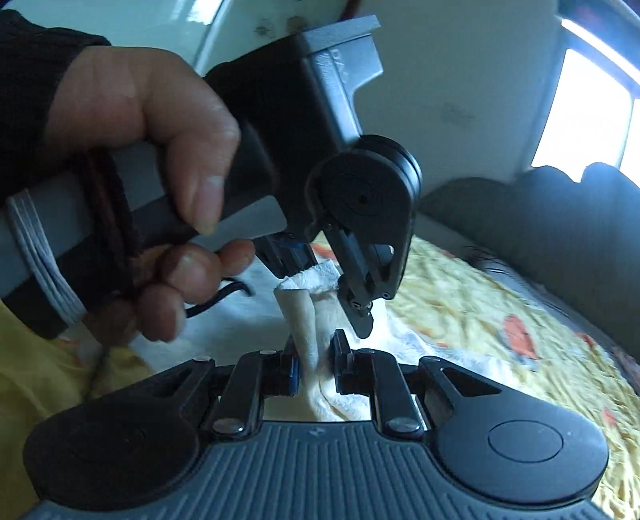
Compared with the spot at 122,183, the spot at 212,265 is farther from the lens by 35 millimeters.
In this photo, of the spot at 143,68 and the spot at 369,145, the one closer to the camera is the spot at 143,68.
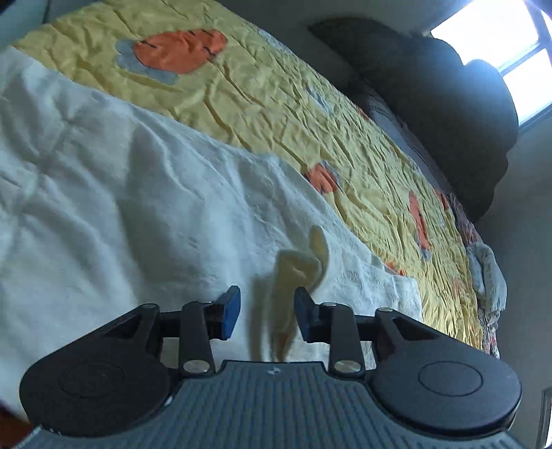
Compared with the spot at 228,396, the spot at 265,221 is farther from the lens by 158 millimeters.
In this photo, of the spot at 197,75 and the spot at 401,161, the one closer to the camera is the spot at 197,75.
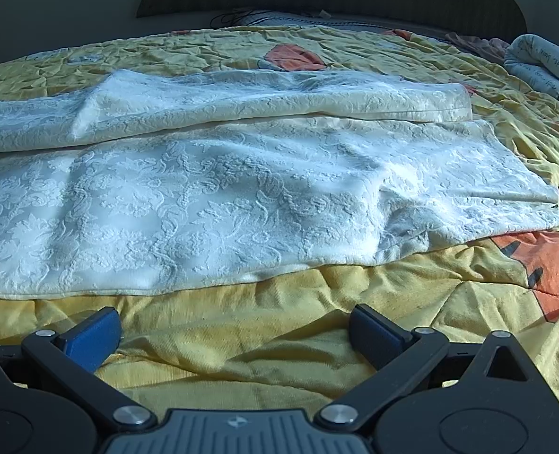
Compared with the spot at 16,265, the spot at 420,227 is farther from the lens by 40 millimeters.
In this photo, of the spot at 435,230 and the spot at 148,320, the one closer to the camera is the spot at 148,320.
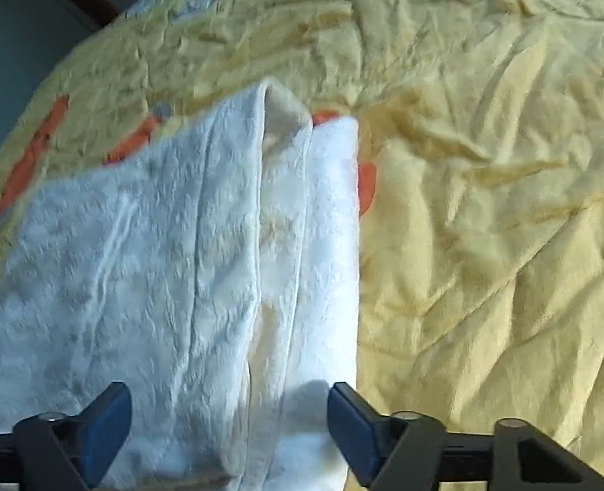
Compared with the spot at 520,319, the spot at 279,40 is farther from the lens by 191 millimeters.
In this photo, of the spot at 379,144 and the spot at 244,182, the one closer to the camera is the spot at 244,182.
